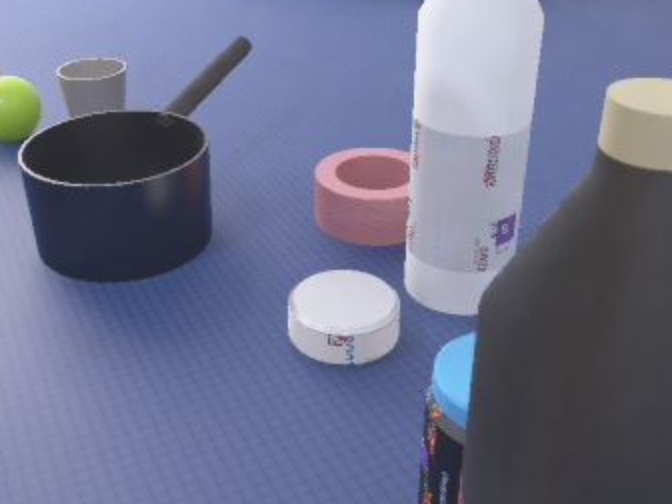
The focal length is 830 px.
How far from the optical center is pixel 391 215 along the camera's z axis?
0.758m

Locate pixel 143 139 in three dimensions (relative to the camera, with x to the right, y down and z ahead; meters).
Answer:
(-0.194, -0.114, 0.820)

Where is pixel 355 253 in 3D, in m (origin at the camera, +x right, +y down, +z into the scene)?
(0.016, 0.000, 0.761)

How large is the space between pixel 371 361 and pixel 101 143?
0.373 m

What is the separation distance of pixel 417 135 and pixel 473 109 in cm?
5.7

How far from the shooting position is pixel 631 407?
0.790ft

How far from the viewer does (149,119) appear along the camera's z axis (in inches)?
31.81

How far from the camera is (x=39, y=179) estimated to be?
2.215 feet

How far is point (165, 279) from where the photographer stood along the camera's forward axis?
0.721 m

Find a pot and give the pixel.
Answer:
(129, 213)

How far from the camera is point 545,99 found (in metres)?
1.095

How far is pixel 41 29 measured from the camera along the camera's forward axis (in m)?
1.385

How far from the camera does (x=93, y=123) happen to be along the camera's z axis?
80.0 centimetres
